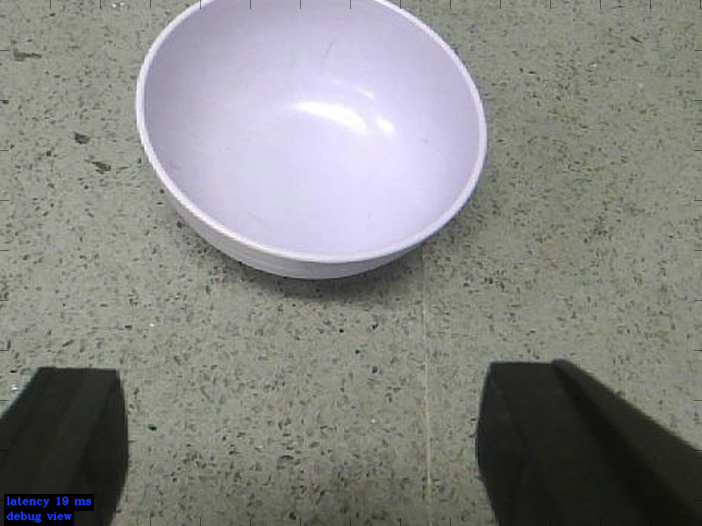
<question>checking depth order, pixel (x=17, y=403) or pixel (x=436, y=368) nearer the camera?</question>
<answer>pixel (x=17, y=403)</answer>
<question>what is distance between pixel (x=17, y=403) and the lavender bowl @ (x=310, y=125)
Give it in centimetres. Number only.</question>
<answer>24.6</answer>
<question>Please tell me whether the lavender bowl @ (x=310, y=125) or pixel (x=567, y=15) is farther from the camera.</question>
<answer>pixel (x=567, y=15)</answer>
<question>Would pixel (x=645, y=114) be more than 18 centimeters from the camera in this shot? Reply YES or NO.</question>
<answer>YES</answer>
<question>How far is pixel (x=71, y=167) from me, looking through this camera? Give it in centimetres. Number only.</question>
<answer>31.8</answer>
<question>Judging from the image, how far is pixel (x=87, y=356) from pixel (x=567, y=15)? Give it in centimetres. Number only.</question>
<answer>31.6</answer>
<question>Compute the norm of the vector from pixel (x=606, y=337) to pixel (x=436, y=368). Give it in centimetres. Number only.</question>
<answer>7.9</answer>
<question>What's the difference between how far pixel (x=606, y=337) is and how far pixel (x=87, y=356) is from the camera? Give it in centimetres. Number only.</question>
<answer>4.9</answer>
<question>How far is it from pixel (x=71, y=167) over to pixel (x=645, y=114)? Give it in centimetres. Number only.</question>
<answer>28.9</answer>
